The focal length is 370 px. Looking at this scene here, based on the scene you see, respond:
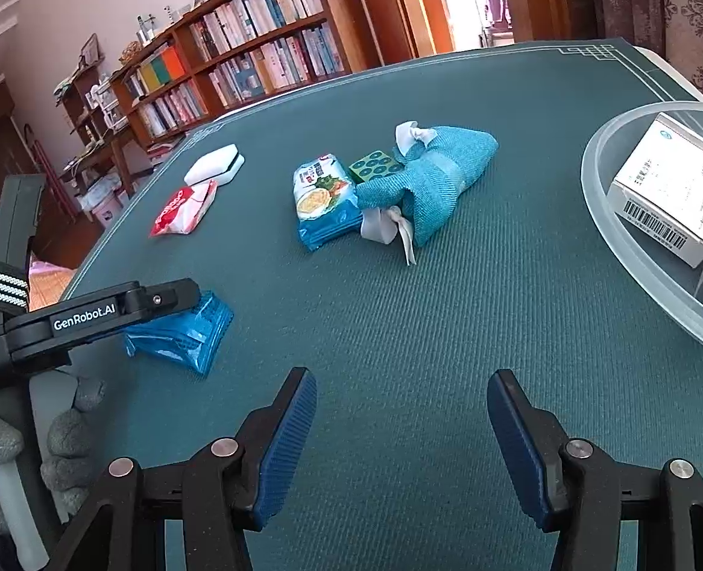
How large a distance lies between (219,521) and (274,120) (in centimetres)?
51.7

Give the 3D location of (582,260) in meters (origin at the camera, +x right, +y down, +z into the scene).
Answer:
(0.116, -0.012, 0.161)

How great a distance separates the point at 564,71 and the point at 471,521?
42.8cm

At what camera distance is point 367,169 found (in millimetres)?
265

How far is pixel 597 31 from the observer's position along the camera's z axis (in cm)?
61.5

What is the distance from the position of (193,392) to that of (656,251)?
10.62 inches

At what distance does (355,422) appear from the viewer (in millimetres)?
155

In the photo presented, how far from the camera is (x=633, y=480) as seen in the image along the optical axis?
0.057m

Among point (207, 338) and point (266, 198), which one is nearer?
point (207, 338)

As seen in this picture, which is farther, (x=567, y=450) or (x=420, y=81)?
(x=420, y=81)

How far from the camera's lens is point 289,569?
0.119 metres

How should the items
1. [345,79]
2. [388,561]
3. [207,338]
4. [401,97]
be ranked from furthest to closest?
[345,79], [401,97], [207,338], [388,561]

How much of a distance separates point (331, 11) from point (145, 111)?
146.9cm

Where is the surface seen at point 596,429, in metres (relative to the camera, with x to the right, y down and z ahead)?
(0.091, 0.056, 0.110)

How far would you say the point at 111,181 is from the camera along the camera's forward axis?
2597 millimetres

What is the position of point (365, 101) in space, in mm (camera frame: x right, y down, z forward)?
(12, -221, 409)

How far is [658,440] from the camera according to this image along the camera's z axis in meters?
0.094

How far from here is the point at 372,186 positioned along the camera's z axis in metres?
0.188

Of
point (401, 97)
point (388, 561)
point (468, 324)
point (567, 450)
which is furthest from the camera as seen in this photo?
point (401, 97)

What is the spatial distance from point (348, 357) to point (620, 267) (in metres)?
0.145

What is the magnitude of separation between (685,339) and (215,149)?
58.0 centimetres

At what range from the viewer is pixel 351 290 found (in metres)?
0.209

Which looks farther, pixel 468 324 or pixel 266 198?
pixel 266 198
